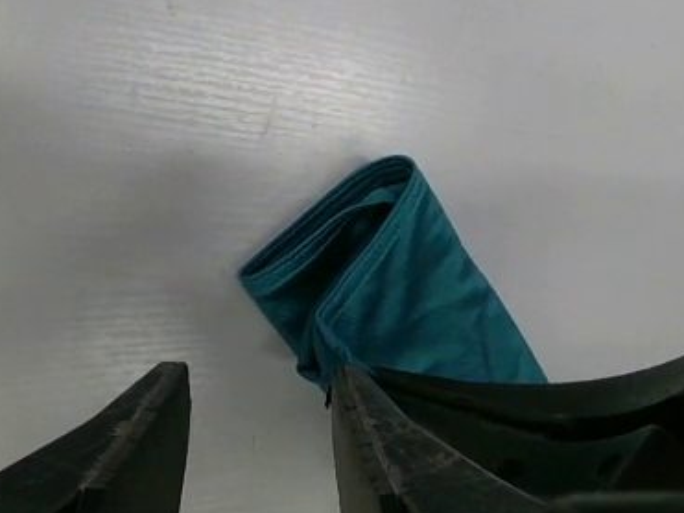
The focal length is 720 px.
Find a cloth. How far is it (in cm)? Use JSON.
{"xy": [369, 283], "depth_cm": 25.9}
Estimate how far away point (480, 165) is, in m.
0.289
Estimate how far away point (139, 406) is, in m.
0.116
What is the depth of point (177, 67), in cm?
22.4
